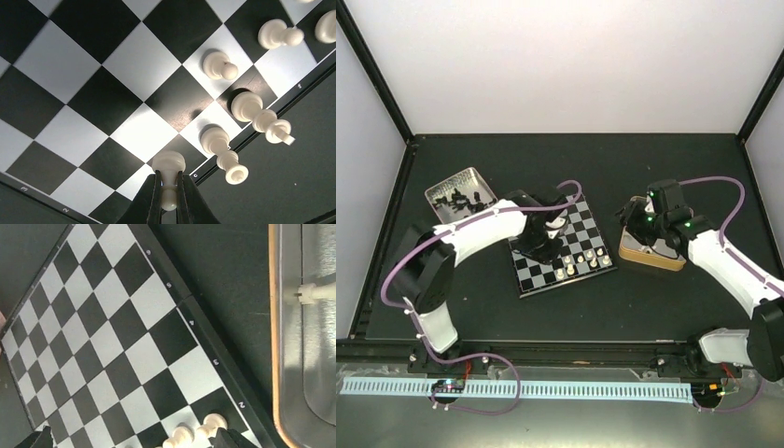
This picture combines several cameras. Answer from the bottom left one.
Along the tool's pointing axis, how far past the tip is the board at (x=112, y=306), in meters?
approx. 0.181 m
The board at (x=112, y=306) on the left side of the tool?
yes
